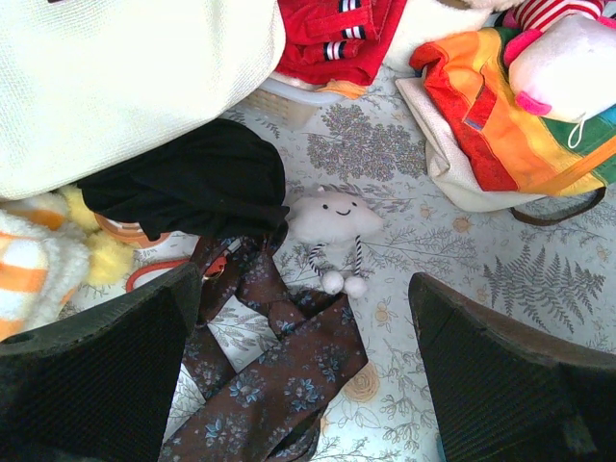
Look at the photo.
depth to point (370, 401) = 341 millimeters.
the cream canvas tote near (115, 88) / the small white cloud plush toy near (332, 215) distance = 204 millimeters.
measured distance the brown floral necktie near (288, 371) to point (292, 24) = 284 millimeters.
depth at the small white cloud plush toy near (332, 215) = 352 millimeters.
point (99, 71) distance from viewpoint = 271 millimeters.
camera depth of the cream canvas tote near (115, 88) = 275 millimeters.
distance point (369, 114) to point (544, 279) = 277 millimeters.
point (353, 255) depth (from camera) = 385 millimeters.
